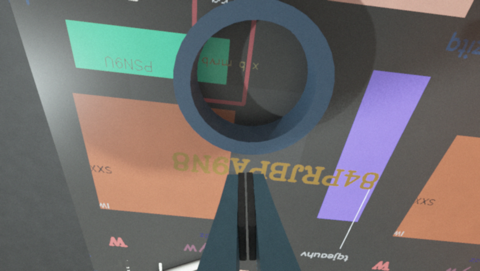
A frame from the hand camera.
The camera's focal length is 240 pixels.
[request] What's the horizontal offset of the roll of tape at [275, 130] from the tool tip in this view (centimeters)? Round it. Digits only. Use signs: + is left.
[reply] -2
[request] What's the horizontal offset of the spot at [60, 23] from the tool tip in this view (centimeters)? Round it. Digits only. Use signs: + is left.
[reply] +12
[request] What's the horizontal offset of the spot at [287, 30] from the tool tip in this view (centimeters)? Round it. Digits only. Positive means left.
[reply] -3
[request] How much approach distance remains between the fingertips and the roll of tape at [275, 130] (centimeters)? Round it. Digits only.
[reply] 9
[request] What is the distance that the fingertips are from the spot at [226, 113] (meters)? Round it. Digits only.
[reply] 0.10
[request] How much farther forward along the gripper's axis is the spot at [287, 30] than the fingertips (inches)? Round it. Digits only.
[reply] 4
